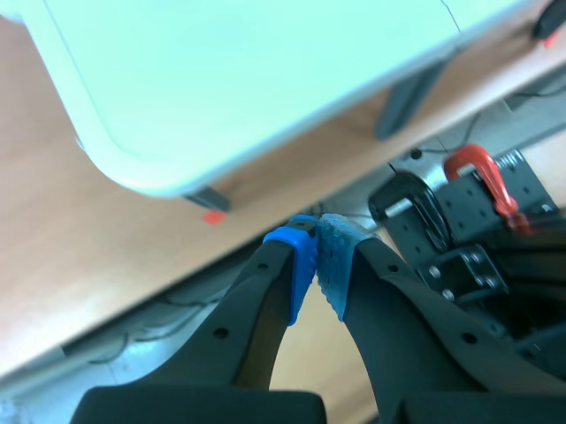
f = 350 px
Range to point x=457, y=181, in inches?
Depth: 17 in.
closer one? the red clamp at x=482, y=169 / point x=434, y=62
Point x=434, y=62 is in front.
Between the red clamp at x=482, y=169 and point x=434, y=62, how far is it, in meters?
Close to 0.20 m.
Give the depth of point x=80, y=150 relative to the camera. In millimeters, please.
488 mm, roughly.
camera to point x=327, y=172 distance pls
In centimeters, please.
Estimated at 46 cm.
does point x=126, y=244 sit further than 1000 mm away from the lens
no
